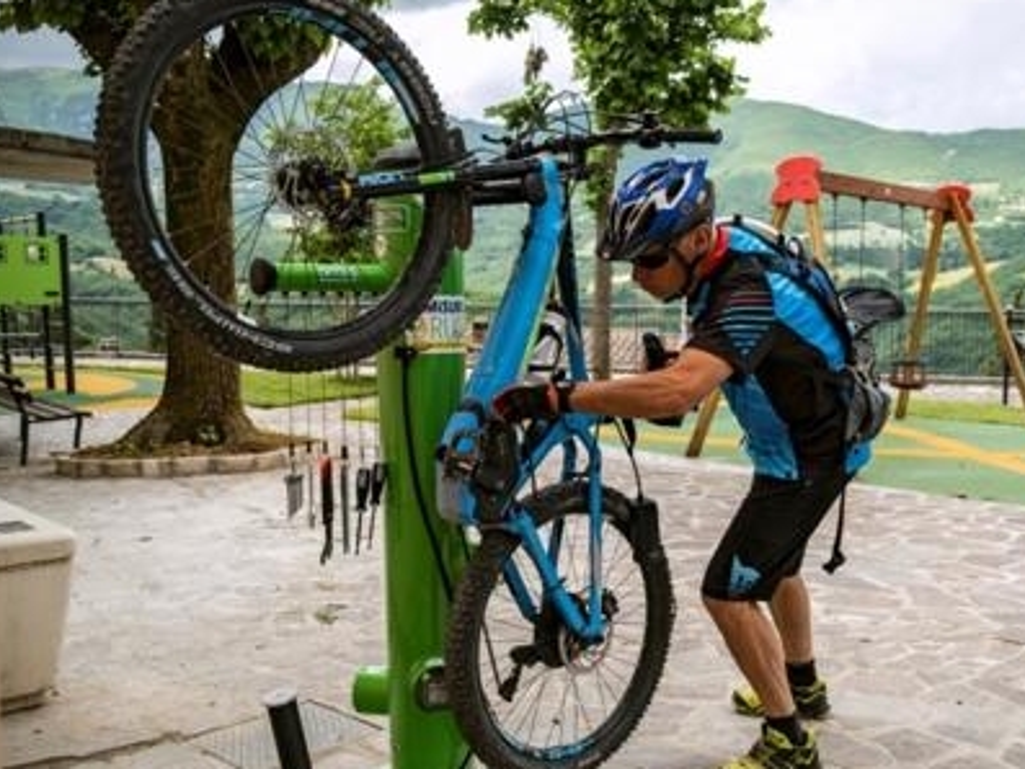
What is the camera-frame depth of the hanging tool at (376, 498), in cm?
291.4
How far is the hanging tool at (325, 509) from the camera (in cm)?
317.8
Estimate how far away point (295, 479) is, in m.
3.348
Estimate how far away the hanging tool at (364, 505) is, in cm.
288.5
